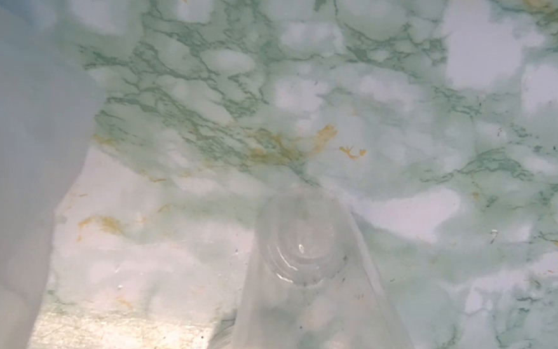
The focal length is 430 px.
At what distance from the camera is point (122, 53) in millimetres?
205

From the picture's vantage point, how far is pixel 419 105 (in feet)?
0.710

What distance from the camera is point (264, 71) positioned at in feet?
0.686

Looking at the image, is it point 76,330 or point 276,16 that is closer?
point 276,16

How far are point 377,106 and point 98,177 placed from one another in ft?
0.465

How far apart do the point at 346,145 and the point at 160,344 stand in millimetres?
143

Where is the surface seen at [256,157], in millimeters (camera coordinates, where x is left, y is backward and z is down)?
(10, -217, -7)

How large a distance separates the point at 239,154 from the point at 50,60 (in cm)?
9.2

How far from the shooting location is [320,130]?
21.6 cm

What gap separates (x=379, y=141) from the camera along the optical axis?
219 millimetres

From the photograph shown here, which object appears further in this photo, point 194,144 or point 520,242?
point 520,242

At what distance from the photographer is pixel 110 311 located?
22.9cm

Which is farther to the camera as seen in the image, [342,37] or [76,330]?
[76,330]

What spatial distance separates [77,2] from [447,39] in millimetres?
172

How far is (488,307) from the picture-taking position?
0.243 meters

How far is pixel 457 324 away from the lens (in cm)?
24.4

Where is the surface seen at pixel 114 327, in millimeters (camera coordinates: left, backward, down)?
(87, -231, 77)

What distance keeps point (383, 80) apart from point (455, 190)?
0.070m

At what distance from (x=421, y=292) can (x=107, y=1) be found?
0.693 ft

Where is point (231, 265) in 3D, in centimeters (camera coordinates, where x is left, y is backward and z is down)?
(2.4, -22.8, 4.6)

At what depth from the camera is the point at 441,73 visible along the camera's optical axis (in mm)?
214
